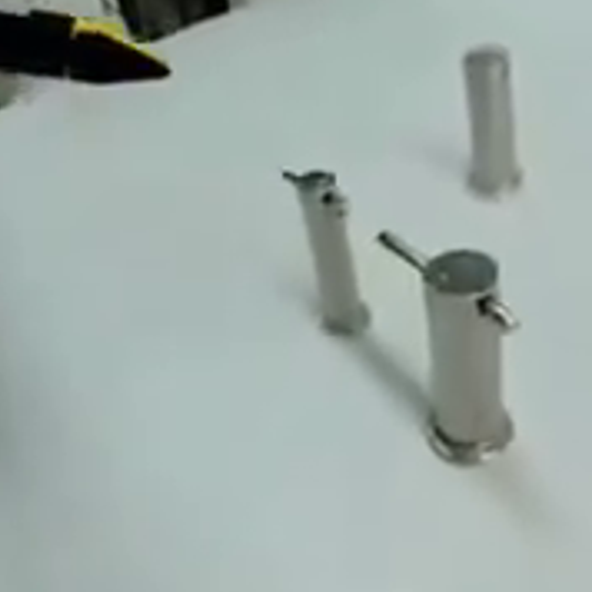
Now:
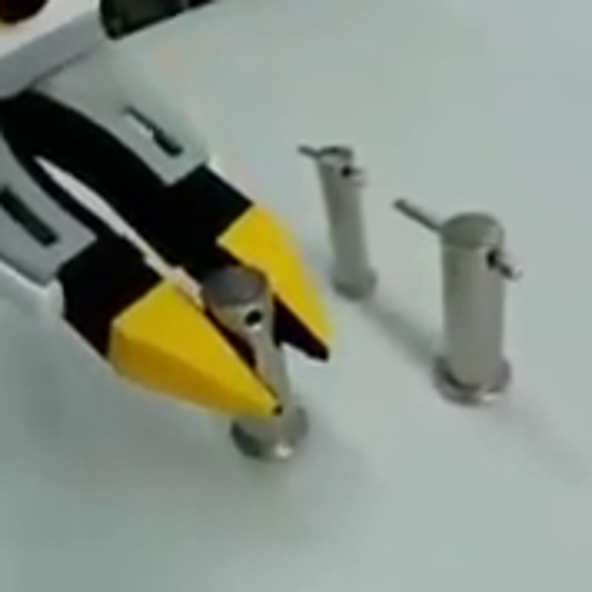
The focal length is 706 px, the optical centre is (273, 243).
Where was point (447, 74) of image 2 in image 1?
[461, 87]
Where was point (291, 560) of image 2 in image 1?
out of view
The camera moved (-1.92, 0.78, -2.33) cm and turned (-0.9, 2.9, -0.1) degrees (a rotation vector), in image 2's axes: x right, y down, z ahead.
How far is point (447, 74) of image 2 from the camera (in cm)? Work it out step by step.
In image 1: (461, 87)
Lens distortion: too large to triangulate
Depth by eye ≈ 43.9 cm
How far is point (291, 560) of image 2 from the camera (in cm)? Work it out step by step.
In image 1: out of view, so can't triangulate
Depth by eye ≈ 19.4 cm
